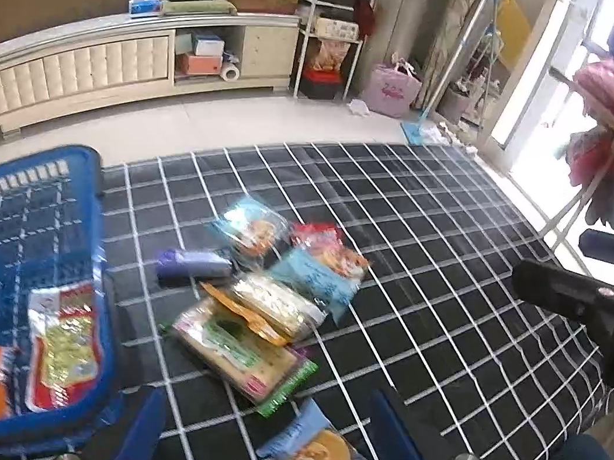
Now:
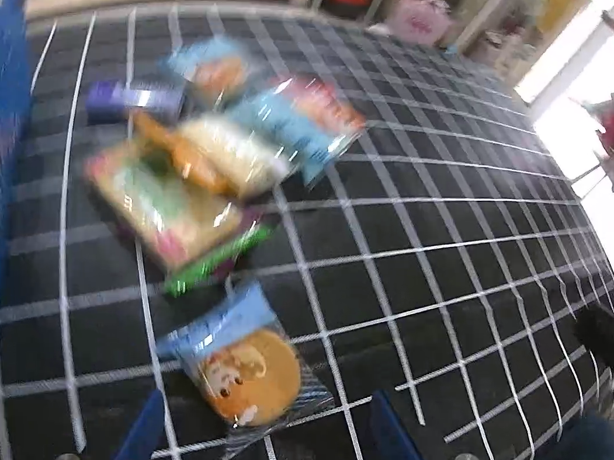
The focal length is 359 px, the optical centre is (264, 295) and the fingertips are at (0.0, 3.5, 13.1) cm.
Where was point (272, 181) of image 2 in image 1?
[314, 327]
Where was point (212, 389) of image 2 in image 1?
out of view
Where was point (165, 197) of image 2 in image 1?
[242, 350]
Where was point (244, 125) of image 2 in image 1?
[285, 283]
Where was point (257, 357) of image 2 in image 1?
[322, 448]
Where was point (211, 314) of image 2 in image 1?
[290, 426]
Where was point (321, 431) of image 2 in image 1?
out of view
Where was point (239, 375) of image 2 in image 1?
out of view
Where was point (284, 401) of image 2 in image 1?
out of view
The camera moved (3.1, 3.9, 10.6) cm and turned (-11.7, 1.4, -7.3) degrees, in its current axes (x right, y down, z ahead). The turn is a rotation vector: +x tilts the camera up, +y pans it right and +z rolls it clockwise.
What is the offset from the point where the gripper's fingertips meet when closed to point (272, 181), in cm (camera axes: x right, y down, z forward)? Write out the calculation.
Match in image 1: (314, 327)
Lens distortion: small
Without the rotation = (314, 327) rotated by (11.7, -1.4, 7.3) degrees = (305, 259)
Disparity in y = 259 - 181 = 78 px
Pixels from centre = 259 - 295 = -36 px
Depth = (focal length · move down - pixels from centre · move ahead) / disparity = (359 · 3.9 - (-36) · 10.6) / 78 = (1400.1 - (-381.6)) / 78 = 1781.7 / 78 = 22.8 cm
Right of the camera ≈ 0.5 cm
Down from the camera ≈ -7.5 cm
Offset = (right, down, depth) - fingertips = (0.5, -7.5, 22.8) - (0.0, 3.5, 13.1) = (0.5, -11.0, 9.7) cm
Between the fingers? no
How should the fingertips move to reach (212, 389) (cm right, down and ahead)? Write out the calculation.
Match in image 1: out of view, so can't triangulate
Depth by eye ≈ 16.1 cm
Right of the camera ≈ -2.4 cm
Down from the camera ≈ 4.4 cm
Offset = (right, down, depth) - fingertips = (-2.4, 4.4, 16.1) - (0.0, 3.5, 13.1) = (-2.4, 0.9, 3.0) cm
Between the fingers? no
